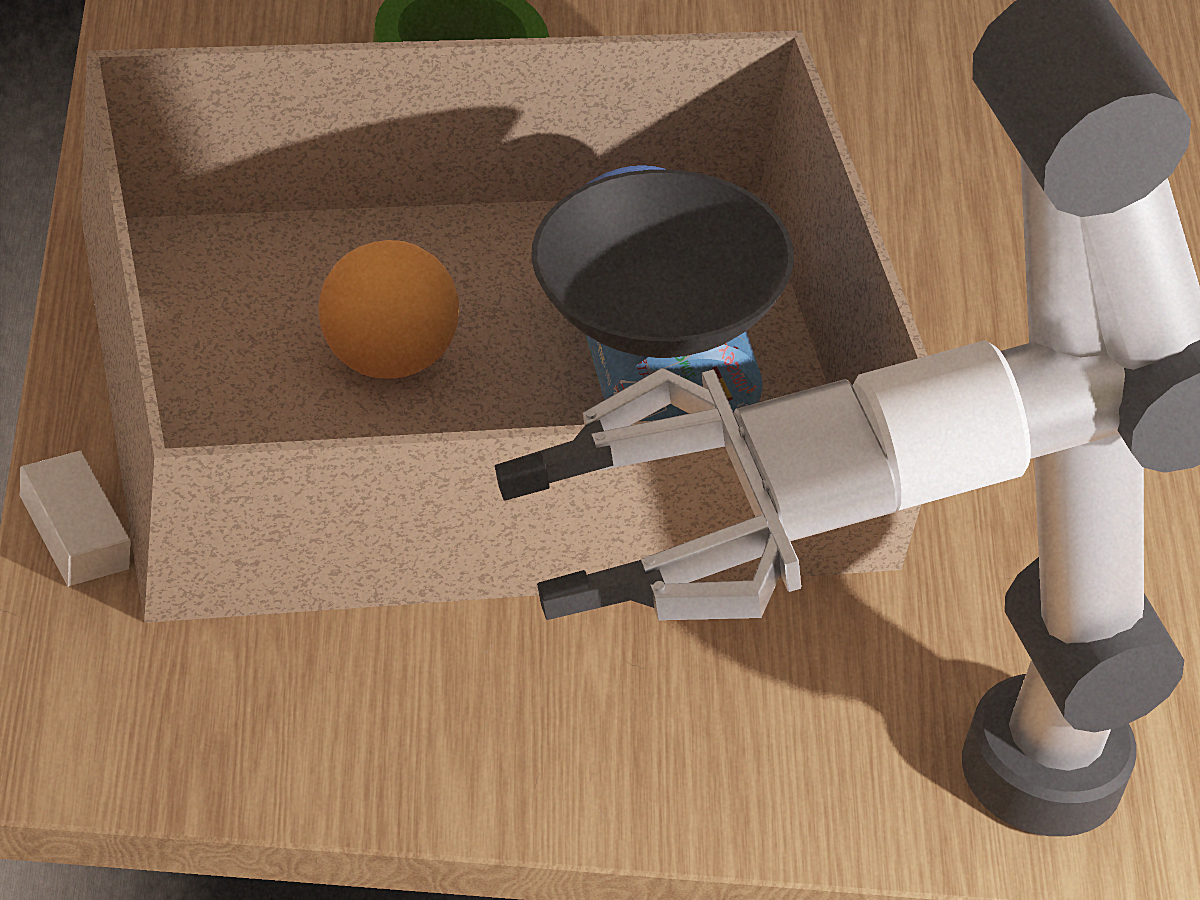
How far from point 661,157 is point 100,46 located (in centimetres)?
34.1

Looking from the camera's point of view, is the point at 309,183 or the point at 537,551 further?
the point at 309,183

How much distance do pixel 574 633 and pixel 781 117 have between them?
0.367 meters

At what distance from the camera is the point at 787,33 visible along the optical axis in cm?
186.7

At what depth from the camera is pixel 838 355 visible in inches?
71.73

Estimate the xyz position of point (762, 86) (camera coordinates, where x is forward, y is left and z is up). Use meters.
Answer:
(1.888, -0.092, 0.207)

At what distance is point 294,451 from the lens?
1.593 metres

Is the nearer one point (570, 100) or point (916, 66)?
point (570, 100)

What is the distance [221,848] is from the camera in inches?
62.19

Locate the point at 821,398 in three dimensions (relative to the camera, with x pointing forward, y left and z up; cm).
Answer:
(140.9, -9.4, 2.2)

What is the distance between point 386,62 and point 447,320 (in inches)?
6.13

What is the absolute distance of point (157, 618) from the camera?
5.449ft

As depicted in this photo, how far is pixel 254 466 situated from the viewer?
1.595 meters

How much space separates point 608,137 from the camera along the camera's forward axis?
1.891m

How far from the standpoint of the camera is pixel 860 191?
178.1 centimetres

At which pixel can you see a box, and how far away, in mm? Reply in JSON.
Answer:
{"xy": [74, 518], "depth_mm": 1671}

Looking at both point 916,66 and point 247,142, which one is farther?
point 916,66

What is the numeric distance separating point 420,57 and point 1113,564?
52.4cm
